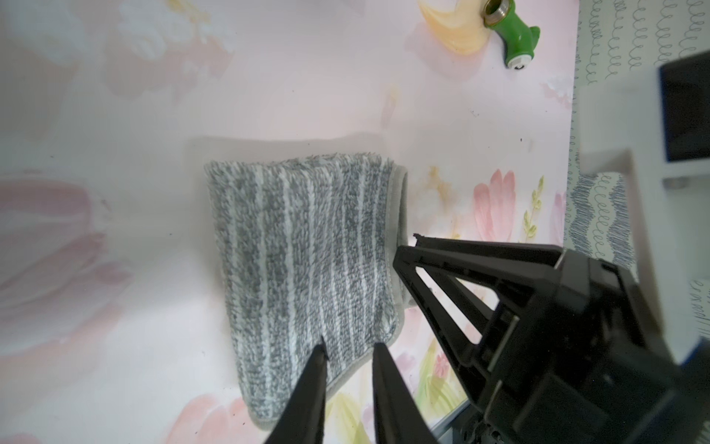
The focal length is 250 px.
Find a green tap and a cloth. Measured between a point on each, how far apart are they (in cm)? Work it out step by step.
Green tap: at (521, 37), depth ≈ 26.5 cm
Cloth: at (311, 216), depth ≈ 13.8 cm
Difference across the image ≈ 27.1 cm
Depth difference = 26.5 − 13.8 = 12.7 cm
Total distance = √(difference across the image² + depth difference²) = √(27.1² + 12.7²) = 29.9 cm
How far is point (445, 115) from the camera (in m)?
0.225
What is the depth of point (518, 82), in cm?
29.6
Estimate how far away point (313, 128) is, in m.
0.157
